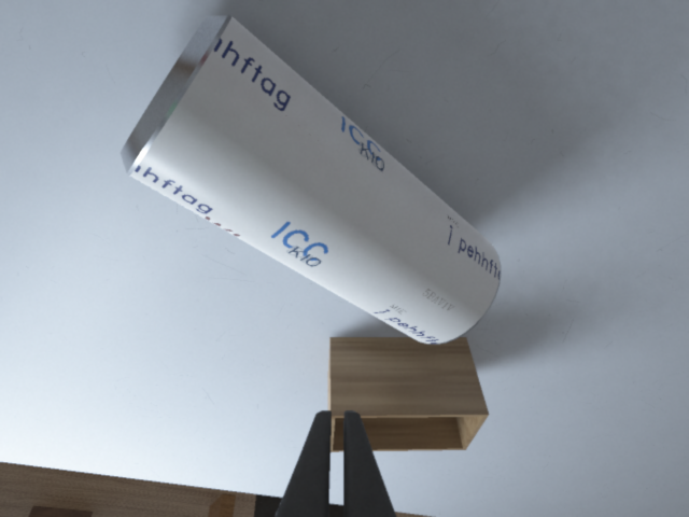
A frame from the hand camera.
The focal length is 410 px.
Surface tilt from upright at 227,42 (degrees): 18
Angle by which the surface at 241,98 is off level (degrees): 49
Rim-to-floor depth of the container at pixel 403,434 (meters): 0.047
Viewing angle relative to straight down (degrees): 44
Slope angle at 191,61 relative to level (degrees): 63
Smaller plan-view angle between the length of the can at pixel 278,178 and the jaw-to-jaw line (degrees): 42
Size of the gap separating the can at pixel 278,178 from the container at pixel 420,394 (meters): 0.055
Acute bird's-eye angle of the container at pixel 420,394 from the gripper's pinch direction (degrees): 2
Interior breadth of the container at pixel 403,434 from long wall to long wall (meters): 0.043
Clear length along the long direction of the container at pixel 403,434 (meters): 0.079
